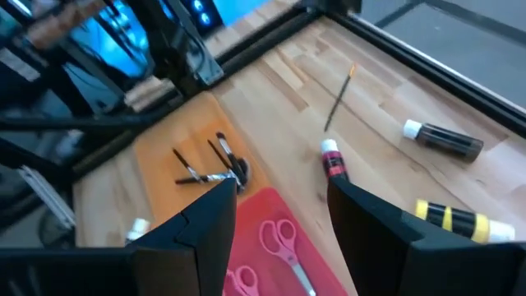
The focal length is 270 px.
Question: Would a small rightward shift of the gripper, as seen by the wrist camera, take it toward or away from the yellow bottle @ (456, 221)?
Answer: Toward.

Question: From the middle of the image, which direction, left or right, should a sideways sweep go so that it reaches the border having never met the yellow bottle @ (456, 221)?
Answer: Left.

